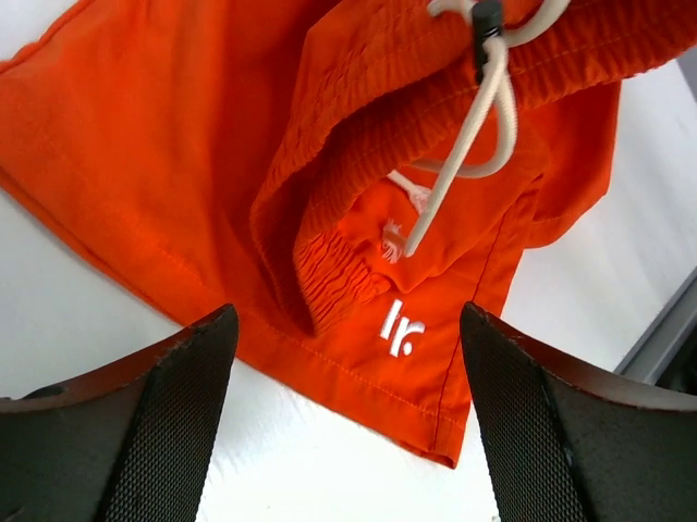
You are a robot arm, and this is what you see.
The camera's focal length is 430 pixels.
What is the depth value of the small white logo at (402, 327), in metres? Round it. Answer in a sentence.
=> It's 0.26 meters away.
distance the orange shorts at (142, 141) and the small white logo at (402, 327)
Answer in metres. Round it. Tell me briefly.
=> Approximately 0.17 meters.
Give an estimate of the distance between the point at (672, 322) and the point at (559, 331). Answer in metres. Round it. Answer in a sentence.
=> My estimate is 0.16 meters.
